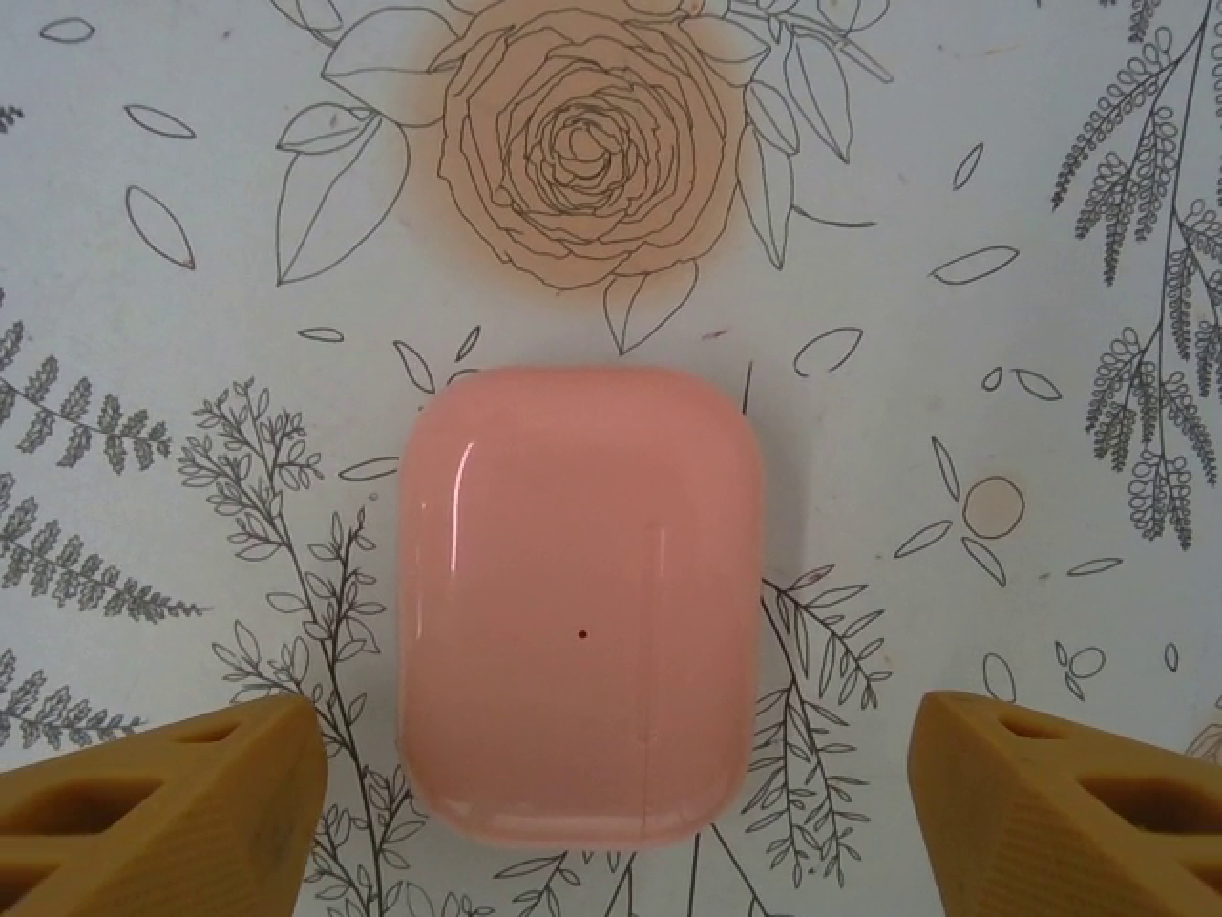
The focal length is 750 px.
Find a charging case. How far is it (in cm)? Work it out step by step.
Pixel: (577, 602)
Opposite edges: (572, 848), (584, 366)
Apparent span = √((584 − 572)² + (848 − 366)²) = 482 px
Actual span ≈ 5.8 cm
Depth = focal length × actual span ÷ apparent span = 750 × 5.8 ÷ 482 = 9.0 cm
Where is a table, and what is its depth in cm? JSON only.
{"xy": [955, 191], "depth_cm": 10.6}
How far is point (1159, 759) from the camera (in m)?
0.072
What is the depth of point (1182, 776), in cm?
7.0
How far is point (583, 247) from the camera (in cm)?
10.2
